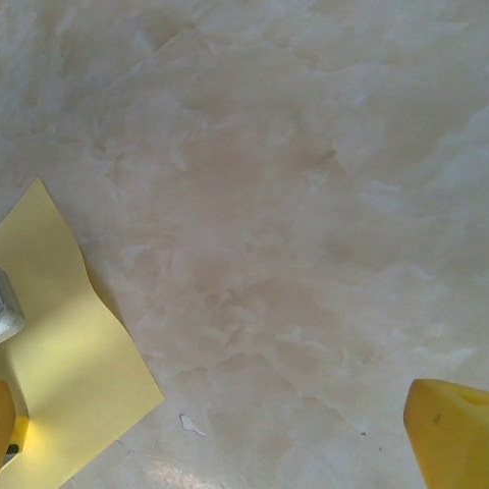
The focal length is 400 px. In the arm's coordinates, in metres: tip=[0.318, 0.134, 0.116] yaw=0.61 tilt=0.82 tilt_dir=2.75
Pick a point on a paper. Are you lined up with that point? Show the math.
Paper: pixel (72, 367)
Going straight down, the gripper lands at: (324, 367)
Error right in the image ≈ -0.160 m
Error up in the image ≈ -0.005 m
Image right, in the arm's axes = (cos(yaw), sin(yaw)) = (cos(0.61), sin(0.61)) = (0.820, 0.573)
Image up, in the arm's axes = (-sin(yaw), cos(yaw)) = (-0.573, 0.820)
Move = error right × image right + error up × image up = -0.160 × (0.820, 0.573) + (-0.005) × (-0.573, 0.820) = (-0.128, -0.096) m
Goal = tip + move = (0.318, 0.134) + (-0.128, -0.096) = (0.190, 0.038) m
Distance to move = √((-0.128)² + (-0.096)²) = 0.160 m
Lined up (within 0.02 m)? 0.160 ≥ 0.02, so no
